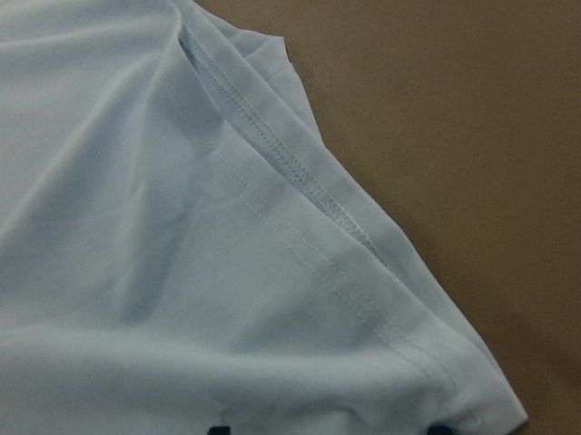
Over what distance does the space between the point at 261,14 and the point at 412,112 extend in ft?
0.330

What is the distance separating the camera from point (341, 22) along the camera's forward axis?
0.213 meters

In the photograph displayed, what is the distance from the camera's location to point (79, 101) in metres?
0.225

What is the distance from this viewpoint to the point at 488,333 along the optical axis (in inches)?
5.98

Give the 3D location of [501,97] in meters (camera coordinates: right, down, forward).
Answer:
(0.091, -0.052, 0.182)

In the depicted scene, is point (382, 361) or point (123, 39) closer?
point (382, 361)

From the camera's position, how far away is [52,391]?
17.5 centimetres

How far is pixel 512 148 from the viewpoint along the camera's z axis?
0.174 meters

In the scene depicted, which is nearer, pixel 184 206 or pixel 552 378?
pixel 552 378

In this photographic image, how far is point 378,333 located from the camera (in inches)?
6.27

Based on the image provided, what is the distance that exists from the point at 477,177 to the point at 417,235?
0.035 metres

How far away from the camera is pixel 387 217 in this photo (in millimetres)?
173

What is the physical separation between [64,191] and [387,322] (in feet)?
0.539

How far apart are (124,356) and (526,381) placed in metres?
0.153

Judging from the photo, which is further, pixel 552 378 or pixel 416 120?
pixel 416 120

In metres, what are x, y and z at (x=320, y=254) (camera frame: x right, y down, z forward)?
(0.012, 0.016, 0.173)

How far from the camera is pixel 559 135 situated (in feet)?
0.563

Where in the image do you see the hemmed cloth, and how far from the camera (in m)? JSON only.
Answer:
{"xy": [182, 271], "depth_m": 0.182}
